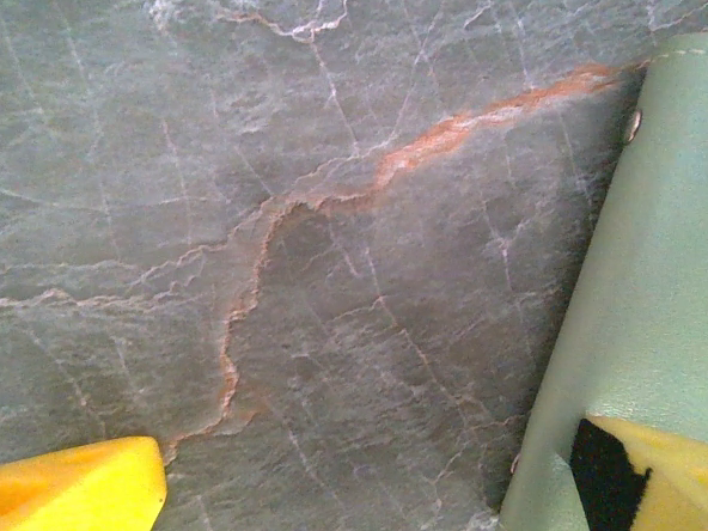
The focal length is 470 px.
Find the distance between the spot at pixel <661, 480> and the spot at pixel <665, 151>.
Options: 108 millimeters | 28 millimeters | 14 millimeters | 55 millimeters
55 millimeters

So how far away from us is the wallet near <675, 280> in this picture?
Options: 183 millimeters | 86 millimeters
86 millimeters

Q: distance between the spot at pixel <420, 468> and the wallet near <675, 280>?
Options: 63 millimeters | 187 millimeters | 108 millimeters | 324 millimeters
63 millimeters

